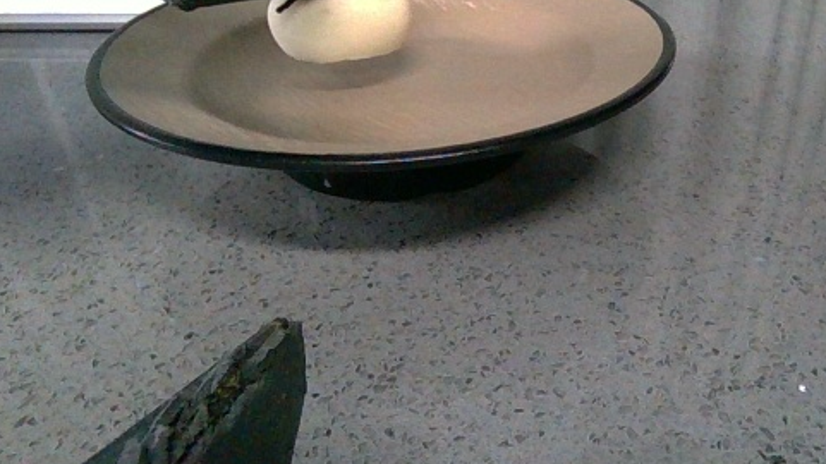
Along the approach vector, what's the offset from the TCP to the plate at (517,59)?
0.232m

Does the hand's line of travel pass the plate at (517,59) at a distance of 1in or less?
no

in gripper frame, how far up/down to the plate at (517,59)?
down by 0.039m

